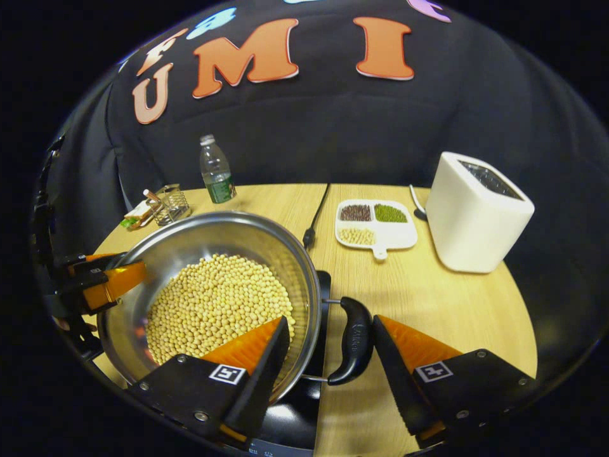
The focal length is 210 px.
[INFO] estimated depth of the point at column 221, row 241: 24.5 centimetres
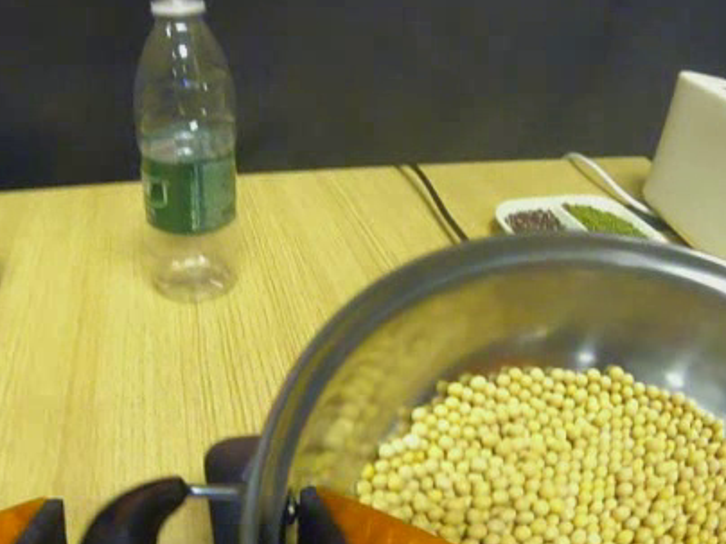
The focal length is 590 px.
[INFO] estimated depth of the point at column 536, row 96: 64.3 centimetres
